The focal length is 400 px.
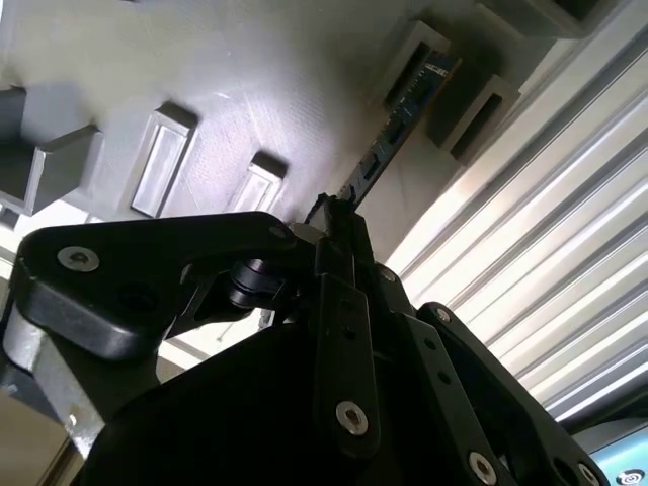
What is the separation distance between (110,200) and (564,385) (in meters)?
0.310

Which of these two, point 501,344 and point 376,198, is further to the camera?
point 501,344

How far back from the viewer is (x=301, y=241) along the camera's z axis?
0.382ft

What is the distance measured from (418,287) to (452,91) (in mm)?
111

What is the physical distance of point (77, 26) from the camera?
0.167 metres

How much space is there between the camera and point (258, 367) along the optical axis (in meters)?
0.076

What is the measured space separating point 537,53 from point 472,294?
0.433 ft

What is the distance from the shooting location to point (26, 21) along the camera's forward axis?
0.167 metres

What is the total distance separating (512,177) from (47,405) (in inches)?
8.14

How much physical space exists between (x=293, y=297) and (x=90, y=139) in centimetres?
14.0

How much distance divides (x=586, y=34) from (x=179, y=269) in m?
0.148

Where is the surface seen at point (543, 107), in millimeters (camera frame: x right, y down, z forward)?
(103, -63, 186)

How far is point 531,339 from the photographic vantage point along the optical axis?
10.08 inches

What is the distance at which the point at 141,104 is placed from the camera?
18.2 cm

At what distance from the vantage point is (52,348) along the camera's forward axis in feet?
0.215

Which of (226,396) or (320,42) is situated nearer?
(226,396)

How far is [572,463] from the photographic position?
0.076m

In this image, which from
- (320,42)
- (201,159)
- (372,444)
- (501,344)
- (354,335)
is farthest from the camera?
(501,344)

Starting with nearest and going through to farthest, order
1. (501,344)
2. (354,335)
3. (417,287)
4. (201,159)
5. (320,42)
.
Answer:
(354,335) < (320,42) < (201,159) < (417,287) < (501,344)

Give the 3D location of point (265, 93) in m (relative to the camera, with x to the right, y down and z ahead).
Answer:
(-0.026, -0.066, 0.179)

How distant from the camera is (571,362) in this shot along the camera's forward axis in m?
0.266

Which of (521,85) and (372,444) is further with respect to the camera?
(521,85)

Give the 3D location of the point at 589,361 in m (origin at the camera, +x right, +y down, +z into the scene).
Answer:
(0.178, 0.080, 0.265)
